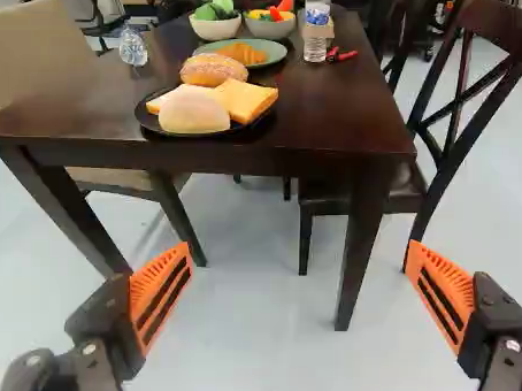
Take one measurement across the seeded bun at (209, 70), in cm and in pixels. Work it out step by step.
Physical size ≈ 13.1 cm
Opposite edges: (181, 70), (246, 70)
Size in pixels = 246 - 181 = 65 px
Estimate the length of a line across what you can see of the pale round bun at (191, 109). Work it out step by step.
Physical size ≈ 9.8 cm
Opposite edges: (159, 109), (225, 109)
Size in pixels = 225 - 159 = 66 px
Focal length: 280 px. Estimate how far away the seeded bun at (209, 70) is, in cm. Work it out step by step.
Distance = focal length * physical size / size in pixels = 280 * 13.1 / 65 = 56.4 cm
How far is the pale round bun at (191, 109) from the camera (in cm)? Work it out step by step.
Distance = focal length * physical size / size in pixels = 280 * 9.8 / 66 = 41.6 cm
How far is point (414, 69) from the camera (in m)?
2.81
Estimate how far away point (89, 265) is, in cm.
103.7
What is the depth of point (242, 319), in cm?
91.6
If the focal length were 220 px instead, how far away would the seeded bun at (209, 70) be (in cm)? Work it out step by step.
Distance = focal length * physical size / size in pixels = 220 * 13.1 / 65 = 44.3 cm
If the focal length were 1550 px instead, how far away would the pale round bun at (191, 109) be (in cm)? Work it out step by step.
Distance = focal length * physical size / size in pixels = 1550 * 9.8 / 66 = 230.2 cm
